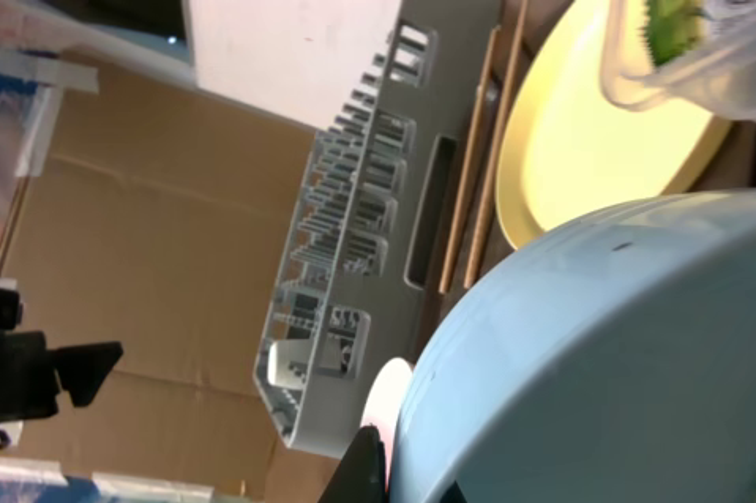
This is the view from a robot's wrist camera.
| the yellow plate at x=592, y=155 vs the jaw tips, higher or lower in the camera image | higher |
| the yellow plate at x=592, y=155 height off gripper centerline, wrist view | up: 14 millimetres |
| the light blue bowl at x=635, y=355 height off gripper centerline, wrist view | up: 12 millimetres |
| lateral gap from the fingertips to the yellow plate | right: 119 millimetres |
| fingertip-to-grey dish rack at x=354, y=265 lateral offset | left: 32 millimetres |
